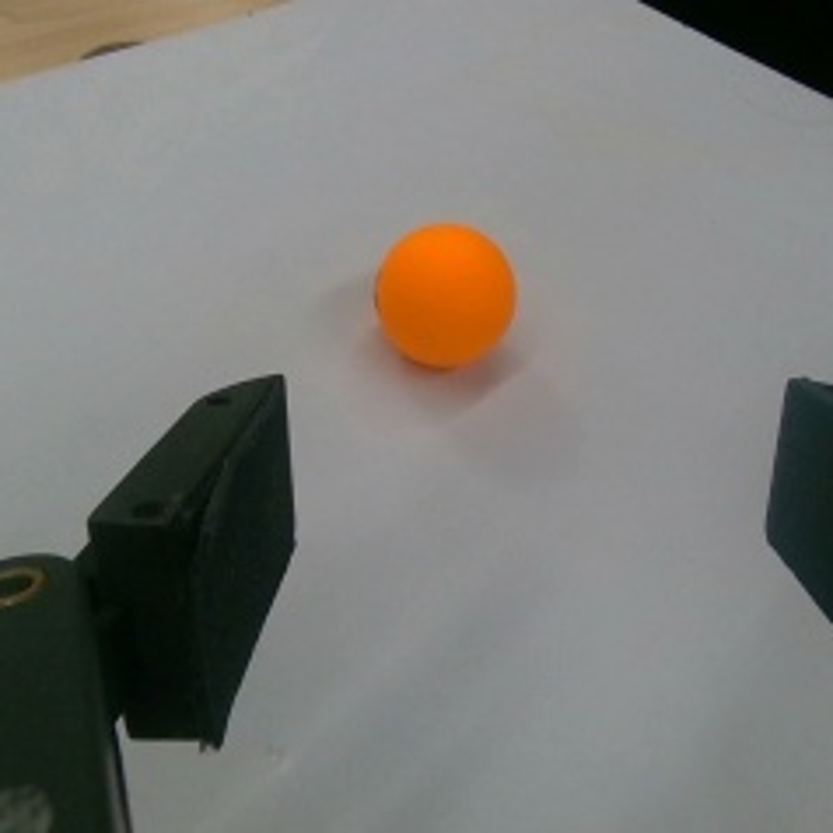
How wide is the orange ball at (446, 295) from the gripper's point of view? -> About 3.9 cm, judging by the image.
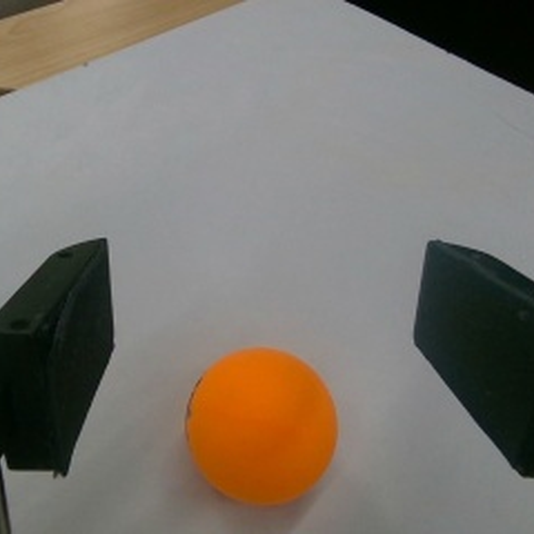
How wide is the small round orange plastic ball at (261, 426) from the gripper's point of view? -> About 3.9 cm, judging by the image.
